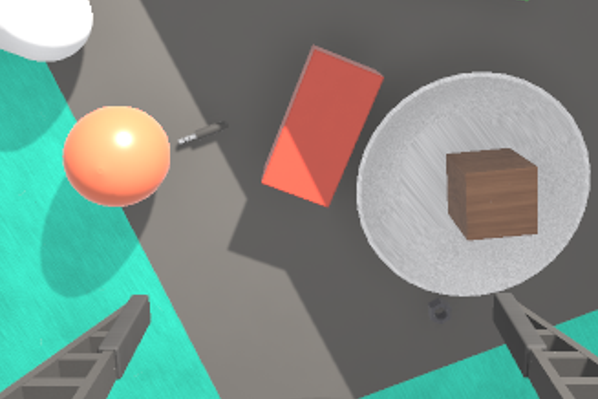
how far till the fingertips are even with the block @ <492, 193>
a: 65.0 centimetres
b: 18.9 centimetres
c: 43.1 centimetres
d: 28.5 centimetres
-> b
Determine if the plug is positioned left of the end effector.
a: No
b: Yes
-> b
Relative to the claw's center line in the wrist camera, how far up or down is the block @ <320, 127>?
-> up: 0.8 centimetres
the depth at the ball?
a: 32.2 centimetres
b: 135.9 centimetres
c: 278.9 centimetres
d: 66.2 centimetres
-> a
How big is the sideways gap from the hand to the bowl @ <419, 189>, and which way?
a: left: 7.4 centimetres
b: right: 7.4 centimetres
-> b
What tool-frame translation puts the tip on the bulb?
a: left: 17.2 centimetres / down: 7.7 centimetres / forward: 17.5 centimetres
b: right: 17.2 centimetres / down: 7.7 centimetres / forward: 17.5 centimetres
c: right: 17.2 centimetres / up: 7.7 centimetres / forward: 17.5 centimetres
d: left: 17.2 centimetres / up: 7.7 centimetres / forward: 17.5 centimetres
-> d
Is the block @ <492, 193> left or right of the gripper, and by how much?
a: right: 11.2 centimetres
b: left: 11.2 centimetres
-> a
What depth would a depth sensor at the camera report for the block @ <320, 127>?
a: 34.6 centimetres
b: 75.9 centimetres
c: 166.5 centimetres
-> a
